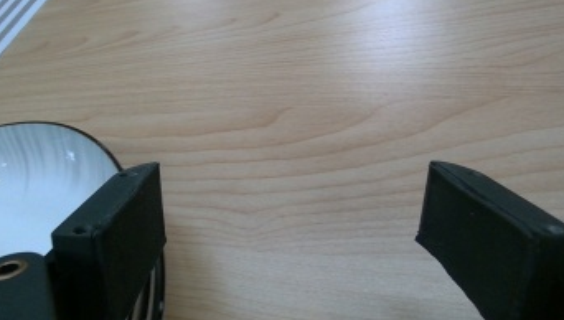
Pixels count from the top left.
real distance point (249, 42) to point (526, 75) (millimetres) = 166
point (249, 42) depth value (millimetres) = 251
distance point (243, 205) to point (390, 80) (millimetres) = 110
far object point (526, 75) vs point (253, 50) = point (253, 50)
